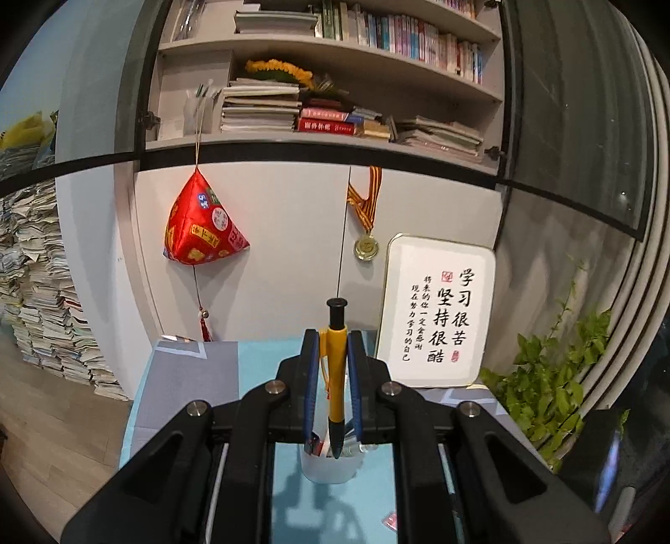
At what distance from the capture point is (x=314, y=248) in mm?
616

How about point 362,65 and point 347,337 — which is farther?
point 362,65

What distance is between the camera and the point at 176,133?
1.565 feet

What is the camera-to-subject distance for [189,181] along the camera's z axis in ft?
1.441

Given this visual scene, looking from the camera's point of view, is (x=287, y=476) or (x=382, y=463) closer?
(x=287, y=476)

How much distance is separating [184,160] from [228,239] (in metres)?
0.221

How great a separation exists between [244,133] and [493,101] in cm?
77.4

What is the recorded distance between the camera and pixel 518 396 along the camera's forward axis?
1.504ft

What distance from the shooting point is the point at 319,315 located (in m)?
0.708

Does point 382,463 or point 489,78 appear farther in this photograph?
point 489,78

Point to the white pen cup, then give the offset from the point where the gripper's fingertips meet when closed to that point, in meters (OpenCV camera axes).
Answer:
(331, 467), offset (-0.005, 0.151, 0.064)

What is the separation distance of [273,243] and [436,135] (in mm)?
592

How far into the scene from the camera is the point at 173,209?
41.6 centimetres

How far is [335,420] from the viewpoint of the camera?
5.16 inches

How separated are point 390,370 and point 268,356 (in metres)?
0.205

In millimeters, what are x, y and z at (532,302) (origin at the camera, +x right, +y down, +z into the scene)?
(650, 97, 667)

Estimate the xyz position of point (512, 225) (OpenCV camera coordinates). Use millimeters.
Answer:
(612, -165, 733)

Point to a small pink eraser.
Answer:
(392, 521)

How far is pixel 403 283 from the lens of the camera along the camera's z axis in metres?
0.371
